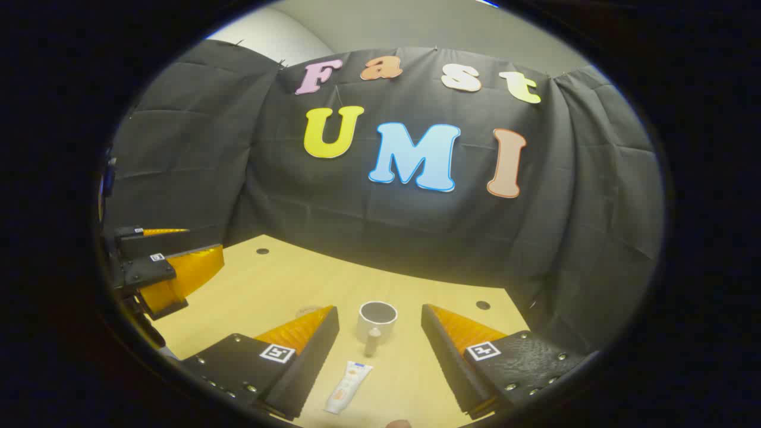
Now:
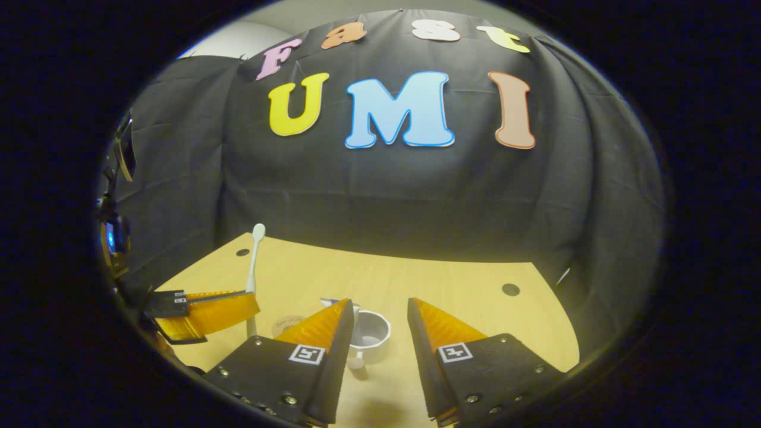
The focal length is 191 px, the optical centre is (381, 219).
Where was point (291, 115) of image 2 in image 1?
[325, 140]
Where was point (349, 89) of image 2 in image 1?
[379, 128]
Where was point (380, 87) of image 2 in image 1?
[405, 132]
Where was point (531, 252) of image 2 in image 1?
[505, 281]
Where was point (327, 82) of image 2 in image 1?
[361, 116]
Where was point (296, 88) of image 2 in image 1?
[333, 115]
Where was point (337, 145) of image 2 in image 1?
[361, 176]
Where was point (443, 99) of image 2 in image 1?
[452, 152]
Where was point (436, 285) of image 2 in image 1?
[424, 295]
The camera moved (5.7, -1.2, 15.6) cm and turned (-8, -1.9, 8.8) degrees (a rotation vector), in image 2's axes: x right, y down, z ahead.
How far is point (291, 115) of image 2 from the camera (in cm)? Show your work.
In image 1: (325, 140)
Lens distortion: too large to triangulate
Depth by eye ≈ 64.4 cm
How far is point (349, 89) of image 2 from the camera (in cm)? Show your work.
In image 1: (379, 128)
Lens distortion: too large to triangulate
Depth by eye ≈ 55.4 cm
